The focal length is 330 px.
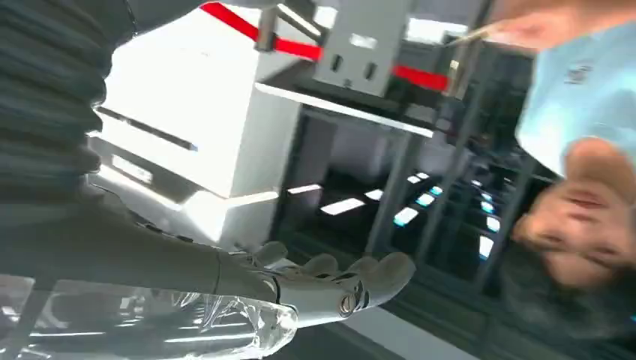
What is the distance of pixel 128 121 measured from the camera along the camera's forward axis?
10.636ft

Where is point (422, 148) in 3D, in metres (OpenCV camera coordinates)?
(1.120, -0.370, 3.498)

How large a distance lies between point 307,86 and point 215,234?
2.335 meters

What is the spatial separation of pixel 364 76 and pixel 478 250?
9.855ft

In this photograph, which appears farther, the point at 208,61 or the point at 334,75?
the point at 208,61

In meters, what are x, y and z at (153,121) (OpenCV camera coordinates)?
(-1.601, -0.594, 3.125)

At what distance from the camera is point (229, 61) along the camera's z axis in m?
2.762

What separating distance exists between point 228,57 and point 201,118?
23.01 inches

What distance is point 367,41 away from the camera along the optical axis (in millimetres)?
905

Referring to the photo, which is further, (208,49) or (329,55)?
(208,49)

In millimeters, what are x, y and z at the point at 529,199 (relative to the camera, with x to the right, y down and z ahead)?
(2025, 168, 3088)

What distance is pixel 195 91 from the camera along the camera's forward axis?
2.911m

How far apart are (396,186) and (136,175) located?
2682mm

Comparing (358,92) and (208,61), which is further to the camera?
(208,61)

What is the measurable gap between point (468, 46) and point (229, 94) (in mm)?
2136

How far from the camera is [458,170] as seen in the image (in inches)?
132.45

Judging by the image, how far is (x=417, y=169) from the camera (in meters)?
3.531

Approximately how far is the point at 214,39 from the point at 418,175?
7.932ft

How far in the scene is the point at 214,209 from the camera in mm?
2943

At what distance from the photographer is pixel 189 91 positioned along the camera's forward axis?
293.4 centimetres

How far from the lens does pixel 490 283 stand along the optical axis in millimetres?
3114
